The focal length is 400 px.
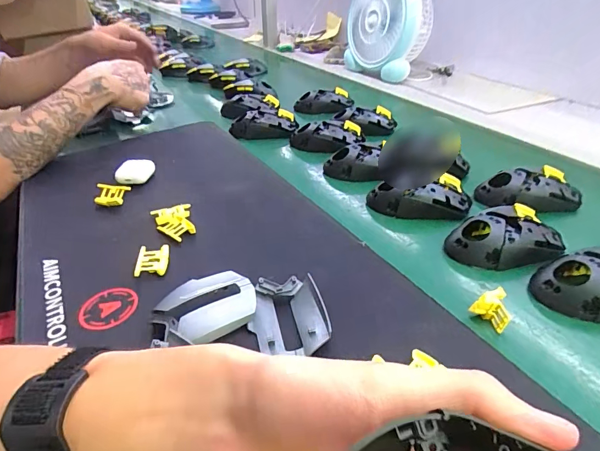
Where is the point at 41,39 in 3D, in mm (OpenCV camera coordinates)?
(-1082, -776, 1675)

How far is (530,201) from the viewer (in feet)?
1.52

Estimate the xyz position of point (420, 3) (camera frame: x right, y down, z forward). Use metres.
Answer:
(0.274, -0.507, 0.912)

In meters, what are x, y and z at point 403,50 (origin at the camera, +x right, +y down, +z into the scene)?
(0.241, -0.409, 0.934)

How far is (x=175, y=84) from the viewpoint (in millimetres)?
995

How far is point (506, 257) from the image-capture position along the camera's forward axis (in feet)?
1.24

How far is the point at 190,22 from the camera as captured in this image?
208.0 centimetres

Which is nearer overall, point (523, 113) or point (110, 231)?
point (110, 231)

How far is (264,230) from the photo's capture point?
0.49m

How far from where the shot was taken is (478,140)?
69.6cm

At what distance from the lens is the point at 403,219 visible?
466mm

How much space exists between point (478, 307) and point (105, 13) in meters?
2.37

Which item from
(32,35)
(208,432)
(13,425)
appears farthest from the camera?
(32,35)

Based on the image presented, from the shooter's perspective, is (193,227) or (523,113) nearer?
(193,227)

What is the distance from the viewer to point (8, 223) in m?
0.59

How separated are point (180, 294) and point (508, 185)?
0.39 metres

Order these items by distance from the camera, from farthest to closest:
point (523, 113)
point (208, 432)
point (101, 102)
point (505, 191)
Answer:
point (523, 113), point (101, 102), point (505, 191), point (208, 432)

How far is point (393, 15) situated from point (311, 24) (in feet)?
2.19

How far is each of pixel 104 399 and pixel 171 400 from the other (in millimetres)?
37

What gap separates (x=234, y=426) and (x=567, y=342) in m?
0.31

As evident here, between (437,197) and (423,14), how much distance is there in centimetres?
68.6

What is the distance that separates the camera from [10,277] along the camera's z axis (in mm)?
595

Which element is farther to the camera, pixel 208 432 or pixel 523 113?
pixel 523 113
